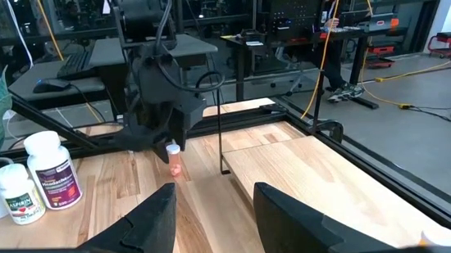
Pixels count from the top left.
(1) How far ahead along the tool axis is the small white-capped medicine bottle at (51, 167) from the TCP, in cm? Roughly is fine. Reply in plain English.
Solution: The small white-capped medicine bottle at (51, 167) is 29 centimetres ahead.
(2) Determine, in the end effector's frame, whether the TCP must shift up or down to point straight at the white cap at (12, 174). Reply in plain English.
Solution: In the gripper's own frame, the vertical direction toward the white cap at (12, 174) is down.
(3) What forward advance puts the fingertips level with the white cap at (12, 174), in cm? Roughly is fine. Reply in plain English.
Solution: Estimated 27 centimetres.
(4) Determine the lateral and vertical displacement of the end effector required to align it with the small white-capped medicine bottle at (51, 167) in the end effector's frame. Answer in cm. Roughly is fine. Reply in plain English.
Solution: To line the gripper up with the small white-capped medicine bottle at (51, 167) in its own frame, it should move 24 centimetres to the left and 12 centimetres down.
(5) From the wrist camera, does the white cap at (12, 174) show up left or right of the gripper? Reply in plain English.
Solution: Should be left.
